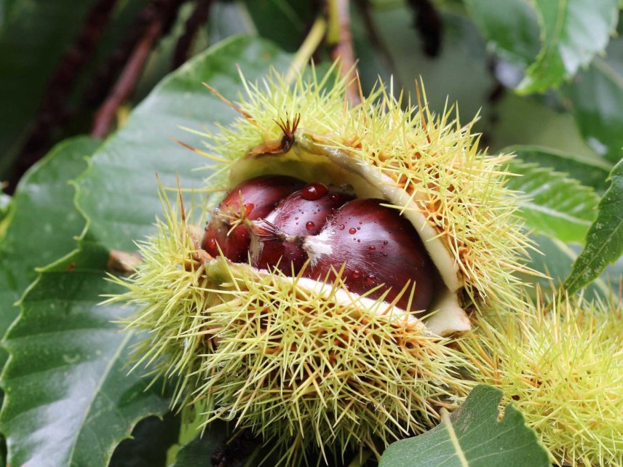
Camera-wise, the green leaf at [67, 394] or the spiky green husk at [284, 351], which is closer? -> The spiky green husk.
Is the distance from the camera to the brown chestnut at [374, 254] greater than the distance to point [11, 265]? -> No.
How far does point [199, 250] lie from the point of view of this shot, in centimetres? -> 21.0 cm.
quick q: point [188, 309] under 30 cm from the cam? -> Yes.
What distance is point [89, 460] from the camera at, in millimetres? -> 237 mm.
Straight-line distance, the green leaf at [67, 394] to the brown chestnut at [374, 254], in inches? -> 3.2 in.
